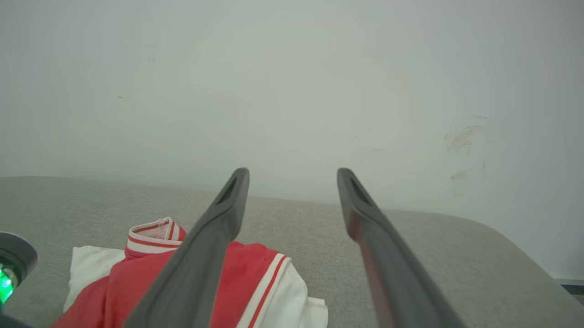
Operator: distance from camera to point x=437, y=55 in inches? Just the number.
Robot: 17.4
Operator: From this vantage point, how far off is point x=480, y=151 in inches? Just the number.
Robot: 19.6
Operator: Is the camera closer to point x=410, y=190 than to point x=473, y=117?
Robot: No
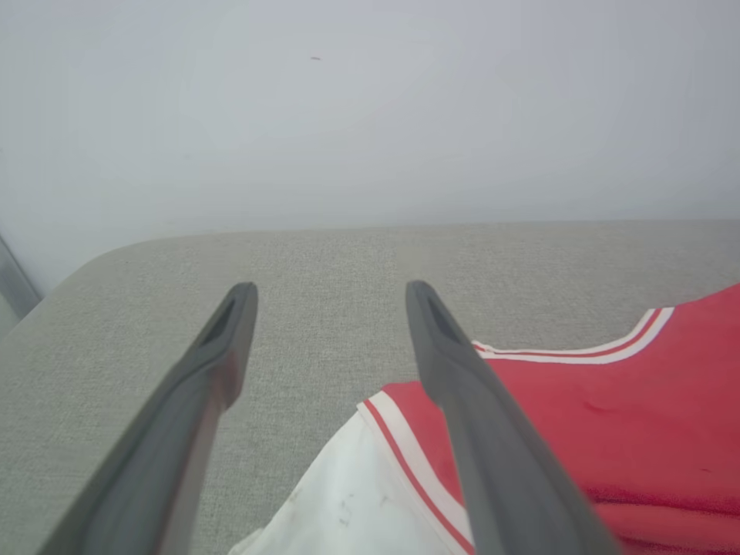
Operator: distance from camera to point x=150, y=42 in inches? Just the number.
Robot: 17.5
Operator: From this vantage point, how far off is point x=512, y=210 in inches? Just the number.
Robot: 23.1
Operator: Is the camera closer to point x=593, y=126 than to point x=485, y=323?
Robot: No
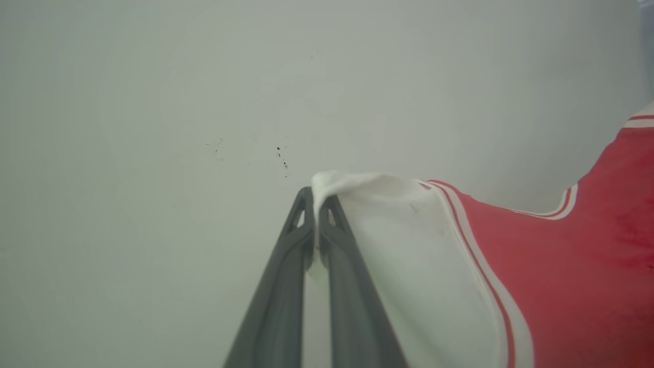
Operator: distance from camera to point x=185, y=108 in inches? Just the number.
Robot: 16.6
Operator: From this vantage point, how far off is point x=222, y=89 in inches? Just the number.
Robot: 17.1
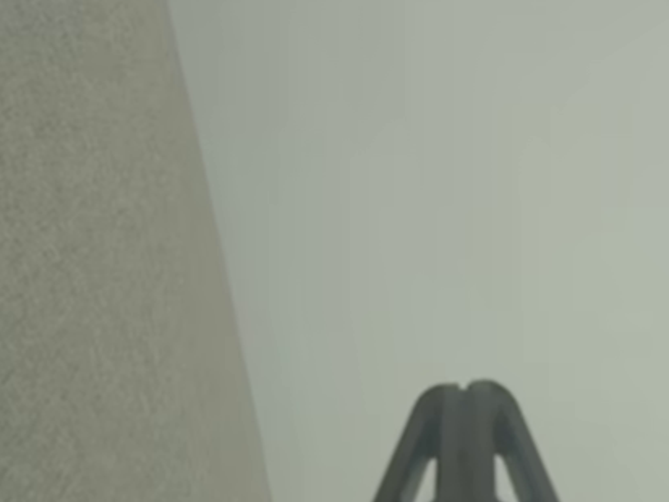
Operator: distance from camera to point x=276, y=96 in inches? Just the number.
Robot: 23.7
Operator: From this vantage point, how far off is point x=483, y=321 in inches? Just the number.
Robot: 25.8
